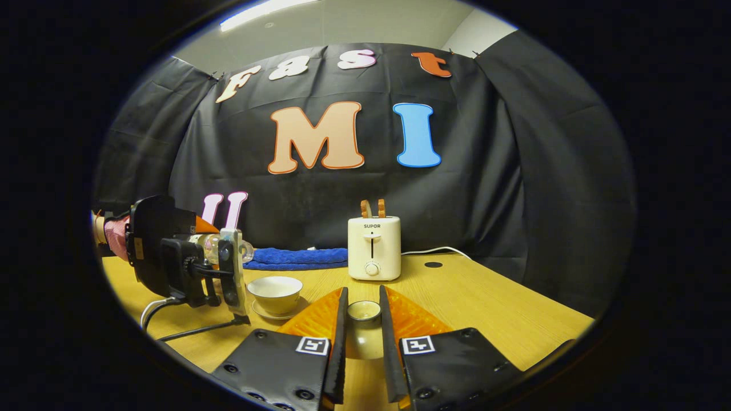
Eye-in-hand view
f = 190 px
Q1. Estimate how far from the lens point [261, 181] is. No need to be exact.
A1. 69 cm

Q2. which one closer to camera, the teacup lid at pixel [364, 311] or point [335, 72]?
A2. the teacup lid at pixel [364, 311]

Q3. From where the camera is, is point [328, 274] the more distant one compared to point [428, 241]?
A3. no

